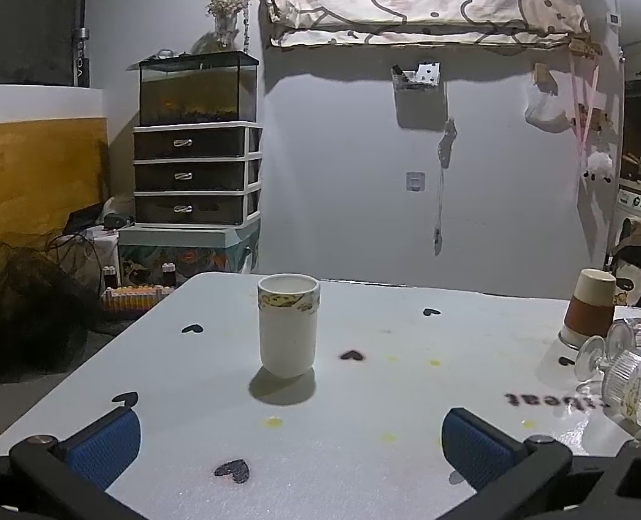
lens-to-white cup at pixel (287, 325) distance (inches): 17.9
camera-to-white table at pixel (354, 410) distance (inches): 16.9
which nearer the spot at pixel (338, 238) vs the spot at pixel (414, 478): spot at pixel (414, 478)
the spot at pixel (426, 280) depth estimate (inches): 54.0
